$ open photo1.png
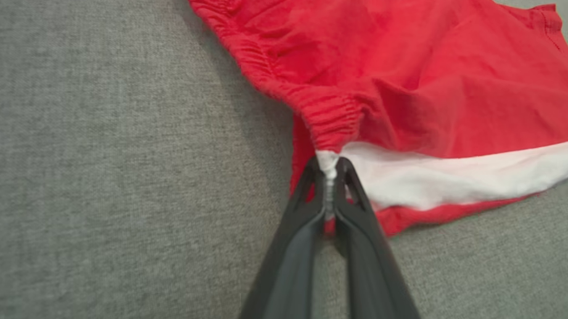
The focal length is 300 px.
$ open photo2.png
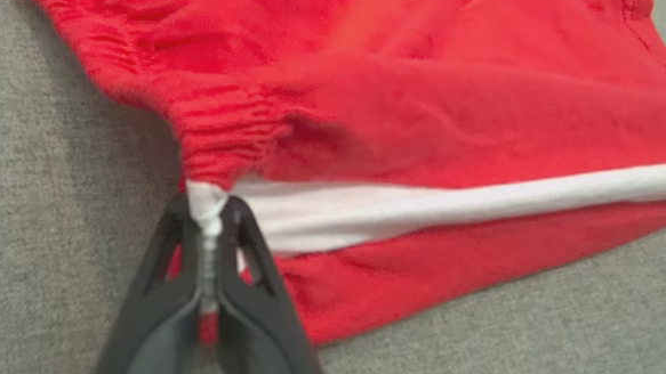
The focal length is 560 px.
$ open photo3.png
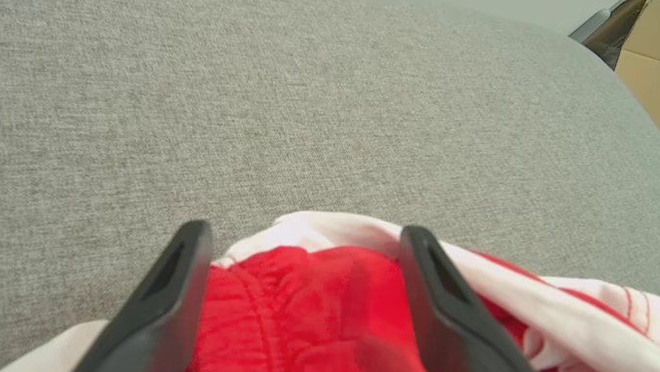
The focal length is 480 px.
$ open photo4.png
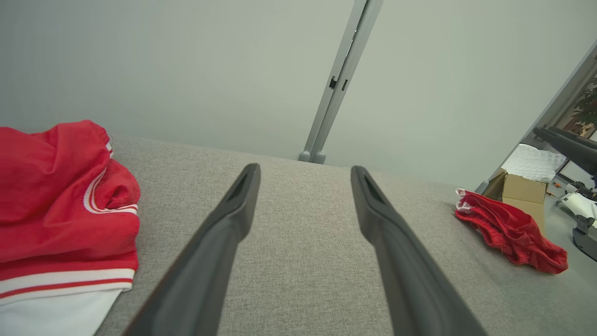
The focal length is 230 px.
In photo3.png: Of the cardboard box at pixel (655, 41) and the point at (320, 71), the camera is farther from the cardboard box at pixel (655, 41).
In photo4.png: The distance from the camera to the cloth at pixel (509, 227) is 35.0 centimetres.
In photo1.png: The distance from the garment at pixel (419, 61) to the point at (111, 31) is 14.5 centimetres.
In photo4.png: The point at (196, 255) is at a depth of 6.6 centimetres.
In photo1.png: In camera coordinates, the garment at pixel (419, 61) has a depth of 15.4 centimetres.
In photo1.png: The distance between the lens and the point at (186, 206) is 10.3 centimetres.
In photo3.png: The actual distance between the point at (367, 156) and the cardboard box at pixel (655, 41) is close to 120.0 centimetres.
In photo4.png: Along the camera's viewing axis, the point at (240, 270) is 20.4 centimetres out.
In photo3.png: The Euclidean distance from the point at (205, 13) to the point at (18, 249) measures 12.6 centimetres.
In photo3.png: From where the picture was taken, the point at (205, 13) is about 20.5 centimetres away.
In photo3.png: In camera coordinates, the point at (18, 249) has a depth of 12.5 centimetres.
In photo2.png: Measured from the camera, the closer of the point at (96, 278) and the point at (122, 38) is the point at (96, 278).
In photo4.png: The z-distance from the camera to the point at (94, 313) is 14.3 centimetres.
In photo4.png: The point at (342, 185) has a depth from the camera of 37.8 centimetres.
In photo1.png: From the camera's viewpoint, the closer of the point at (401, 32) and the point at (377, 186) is the point at (377, 186).
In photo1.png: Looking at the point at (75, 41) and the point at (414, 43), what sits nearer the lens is the point at (75, 41).
